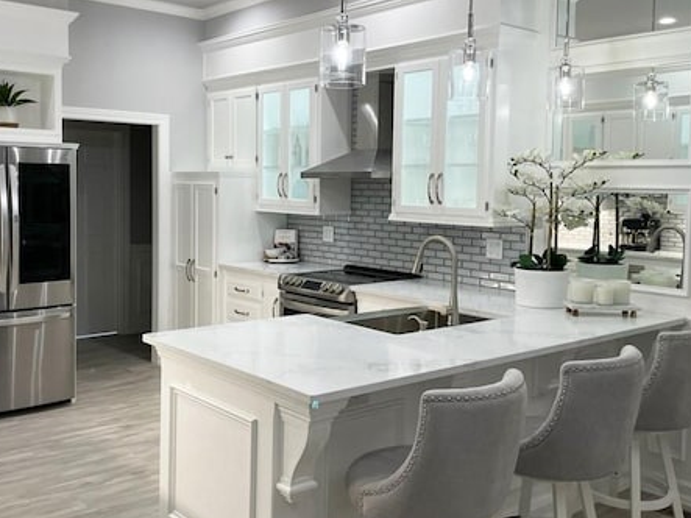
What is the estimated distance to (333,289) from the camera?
4666 mm

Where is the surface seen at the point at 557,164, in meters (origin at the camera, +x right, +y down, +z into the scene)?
(1.19, -0.53, 4.24)

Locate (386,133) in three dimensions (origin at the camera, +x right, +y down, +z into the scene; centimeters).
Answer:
(28, -87, 519)

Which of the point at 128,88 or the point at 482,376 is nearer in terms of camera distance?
the point at 482,376

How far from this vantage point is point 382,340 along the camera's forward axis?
280cm

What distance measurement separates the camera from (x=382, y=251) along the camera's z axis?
5.38 m

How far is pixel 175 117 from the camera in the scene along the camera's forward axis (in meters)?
6.16

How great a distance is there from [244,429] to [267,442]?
0.13 m

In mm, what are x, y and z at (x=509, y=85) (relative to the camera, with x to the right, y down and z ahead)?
(908, -967, 4161)

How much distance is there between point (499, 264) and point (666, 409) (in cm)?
160

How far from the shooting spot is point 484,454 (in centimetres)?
219

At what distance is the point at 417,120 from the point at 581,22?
1.07 meters

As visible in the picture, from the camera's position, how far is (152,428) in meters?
4.69

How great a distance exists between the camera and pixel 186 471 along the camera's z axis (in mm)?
2820

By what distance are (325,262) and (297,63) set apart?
1.54 metres

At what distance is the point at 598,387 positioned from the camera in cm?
256

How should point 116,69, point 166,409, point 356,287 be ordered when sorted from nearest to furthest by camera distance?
1. point 166,409
2. point 356,287
3. point 116,69

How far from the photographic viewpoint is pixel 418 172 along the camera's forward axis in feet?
15.1

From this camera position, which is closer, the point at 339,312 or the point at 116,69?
the point at 339,312

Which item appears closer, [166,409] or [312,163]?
[166,409]

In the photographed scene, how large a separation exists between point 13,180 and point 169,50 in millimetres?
1989

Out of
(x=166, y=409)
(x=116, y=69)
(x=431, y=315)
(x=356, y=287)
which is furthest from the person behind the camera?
(x=116, y=69)

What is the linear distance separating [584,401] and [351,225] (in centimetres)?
325
